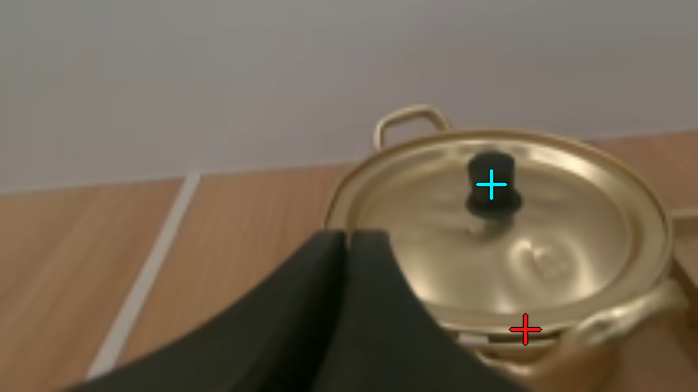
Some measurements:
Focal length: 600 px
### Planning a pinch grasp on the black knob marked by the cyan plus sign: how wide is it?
Something like 0.8in.

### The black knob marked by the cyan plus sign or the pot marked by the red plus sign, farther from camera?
The black knob sits farther back.

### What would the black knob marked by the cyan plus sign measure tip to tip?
Somewhere around 1.3in.

